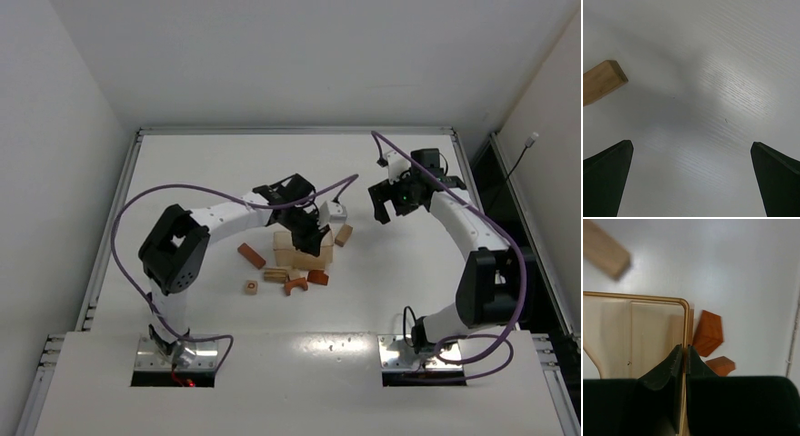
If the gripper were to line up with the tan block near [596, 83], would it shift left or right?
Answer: Left, that's it.
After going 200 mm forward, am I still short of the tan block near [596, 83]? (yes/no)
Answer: No
